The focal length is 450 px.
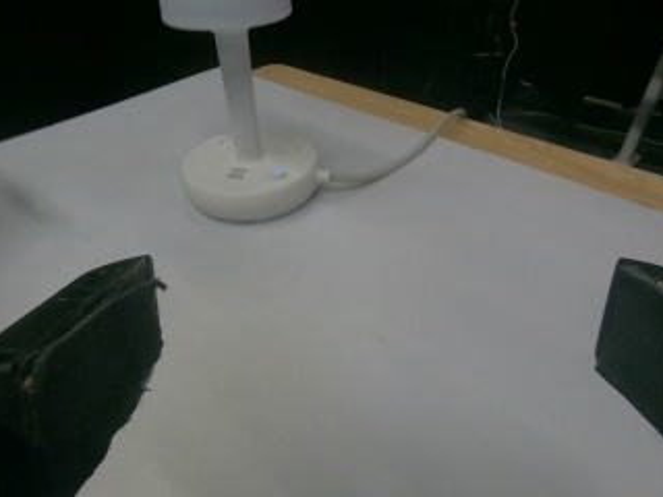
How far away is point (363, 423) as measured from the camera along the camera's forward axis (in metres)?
0.230

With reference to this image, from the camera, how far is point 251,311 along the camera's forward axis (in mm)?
290

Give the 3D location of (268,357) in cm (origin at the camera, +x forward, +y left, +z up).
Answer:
(26.2, 3.7, -6.3)

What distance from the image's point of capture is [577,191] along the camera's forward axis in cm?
38.4

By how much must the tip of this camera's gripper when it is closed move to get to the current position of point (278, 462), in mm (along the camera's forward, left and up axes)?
(103, 34, -97)

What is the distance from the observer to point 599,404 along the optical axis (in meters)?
0.233

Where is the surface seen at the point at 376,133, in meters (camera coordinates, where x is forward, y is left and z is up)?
(0.475, -0.047, 0.121)

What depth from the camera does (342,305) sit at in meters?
0.292

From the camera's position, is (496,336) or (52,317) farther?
(496,336)

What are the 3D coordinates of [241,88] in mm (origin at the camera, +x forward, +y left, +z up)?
(336, 67, 120)

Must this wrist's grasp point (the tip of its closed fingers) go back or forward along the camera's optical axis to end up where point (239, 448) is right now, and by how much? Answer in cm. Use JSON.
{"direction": "forward", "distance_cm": 10.9}

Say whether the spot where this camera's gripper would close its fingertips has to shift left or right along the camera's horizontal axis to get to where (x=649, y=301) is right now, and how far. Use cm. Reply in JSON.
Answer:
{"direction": "right", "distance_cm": 4.5}

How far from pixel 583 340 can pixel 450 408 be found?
3.78 inches

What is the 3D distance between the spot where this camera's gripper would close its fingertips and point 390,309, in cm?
18.0

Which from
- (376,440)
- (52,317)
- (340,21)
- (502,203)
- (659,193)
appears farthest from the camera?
(340,21)

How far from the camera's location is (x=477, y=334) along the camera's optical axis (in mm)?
271

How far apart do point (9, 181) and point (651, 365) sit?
0.507 metres

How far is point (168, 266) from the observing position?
32.6 centimetres

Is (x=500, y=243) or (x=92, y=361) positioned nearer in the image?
(x=92, y=361)

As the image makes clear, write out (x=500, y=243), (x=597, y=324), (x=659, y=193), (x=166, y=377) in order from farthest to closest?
(x=659, y=193)
(x=500, y=243)
(x=597, y=324)
(x=166, y=377)

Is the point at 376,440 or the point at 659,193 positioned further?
the point at 659,193

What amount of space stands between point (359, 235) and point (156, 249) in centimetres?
15.5

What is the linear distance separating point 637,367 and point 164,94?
61.4cm

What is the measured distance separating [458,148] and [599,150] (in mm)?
1576

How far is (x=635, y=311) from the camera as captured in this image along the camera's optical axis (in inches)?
3.08

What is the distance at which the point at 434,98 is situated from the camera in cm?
166.5

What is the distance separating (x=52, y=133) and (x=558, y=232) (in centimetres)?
52.5
